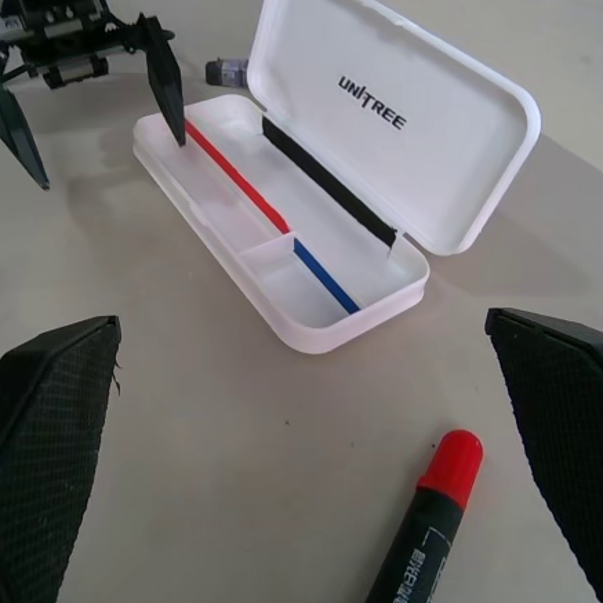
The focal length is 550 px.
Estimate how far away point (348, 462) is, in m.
0.229
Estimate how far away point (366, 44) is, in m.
0.299
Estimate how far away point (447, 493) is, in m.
0.203
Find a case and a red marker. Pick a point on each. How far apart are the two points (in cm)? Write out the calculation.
Case: pixel (418, 134), depth ≈ 28.6 cm
Red marker: pixel (403, 587), depth ≈ 18.1 cm
Gap across the image ≈ 18.3 cm
Depth gap = 28.6 − 18.1 = 10.5 cm
Distance = √(gap across the image² + depth gap²) = √(18.3² + 10.5²) = 21.1 cm
